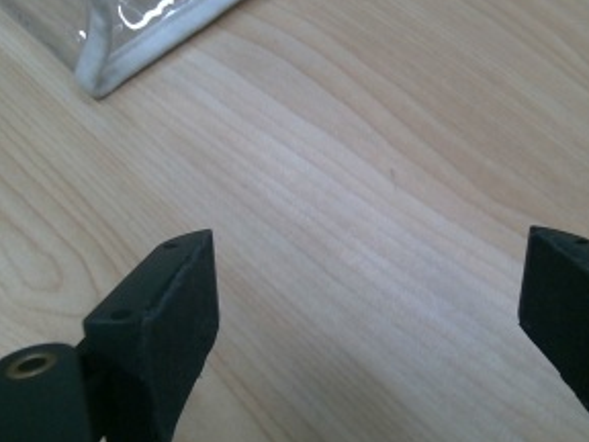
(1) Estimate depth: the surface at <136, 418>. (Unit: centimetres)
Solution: 6.9 cm.
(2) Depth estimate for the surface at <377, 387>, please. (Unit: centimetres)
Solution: 13.3 cm.
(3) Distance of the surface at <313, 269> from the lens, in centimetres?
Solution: 14.8 cm.
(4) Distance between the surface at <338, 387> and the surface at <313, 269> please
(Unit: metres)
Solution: 0.038 m.
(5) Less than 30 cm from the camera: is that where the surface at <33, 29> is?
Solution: Yes.
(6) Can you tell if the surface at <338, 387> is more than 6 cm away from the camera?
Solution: Yes.
